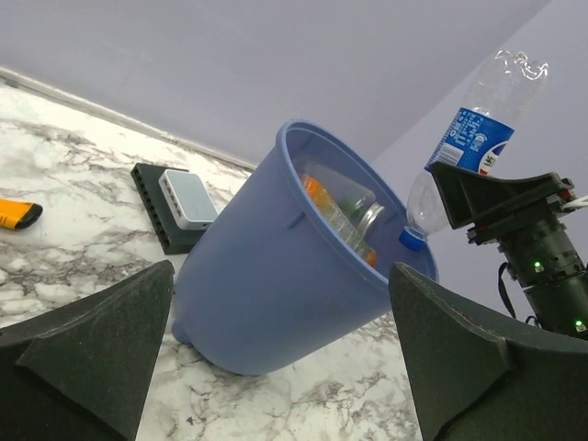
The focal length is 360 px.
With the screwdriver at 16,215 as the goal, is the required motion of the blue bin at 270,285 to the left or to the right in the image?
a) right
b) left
b
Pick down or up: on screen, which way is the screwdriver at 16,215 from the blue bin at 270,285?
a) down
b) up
b
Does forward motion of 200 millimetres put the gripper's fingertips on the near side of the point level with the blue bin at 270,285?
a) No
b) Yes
a
